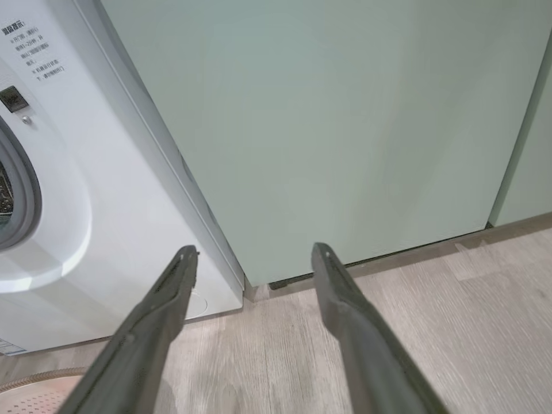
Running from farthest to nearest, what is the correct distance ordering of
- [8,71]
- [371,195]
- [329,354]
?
[329,354] → [371,195] → [8,71]

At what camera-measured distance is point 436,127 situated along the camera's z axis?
352 mm

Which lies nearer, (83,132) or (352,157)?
(83,132)

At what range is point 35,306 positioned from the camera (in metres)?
0.467

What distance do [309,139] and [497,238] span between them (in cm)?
50.0

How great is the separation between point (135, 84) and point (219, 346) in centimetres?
47.4

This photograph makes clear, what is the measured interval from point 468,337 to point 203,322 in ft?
1.551

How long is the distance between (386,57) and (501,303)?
462 mm

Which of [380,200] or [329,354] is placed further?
[329,354]

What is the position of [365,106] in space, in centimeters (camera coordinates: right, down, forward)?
(9.8, -11.0, 31.7)

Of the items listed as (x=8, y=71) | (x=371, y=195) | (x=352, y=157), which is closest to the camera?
(x=8, y=71)

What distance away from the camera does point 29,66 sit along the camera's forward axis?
224 millimetres

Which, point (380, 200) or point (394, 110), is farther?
point (380, 200)

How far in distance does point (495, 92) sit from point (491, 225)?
0.271m

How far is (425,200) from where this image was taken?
0.434m

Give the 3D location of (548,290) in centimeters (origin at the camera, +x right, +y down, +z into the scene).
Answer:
(46.0, 14.0, 49.3)

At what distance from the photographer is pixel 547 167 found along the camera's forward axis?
0.431 metres

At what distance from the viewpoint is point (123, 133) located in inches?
11.03

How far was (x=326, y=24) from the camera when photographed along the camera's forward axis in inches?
10.11

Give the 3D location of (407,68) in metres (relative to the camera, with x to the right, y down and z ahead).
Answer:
(0.136, -0.143, 0.298)

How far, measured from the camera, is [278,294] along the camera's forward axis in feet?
1.940

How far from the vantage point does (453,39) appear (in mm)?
287

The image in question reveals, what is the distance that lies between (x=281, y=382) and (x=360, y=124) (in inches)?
16.47
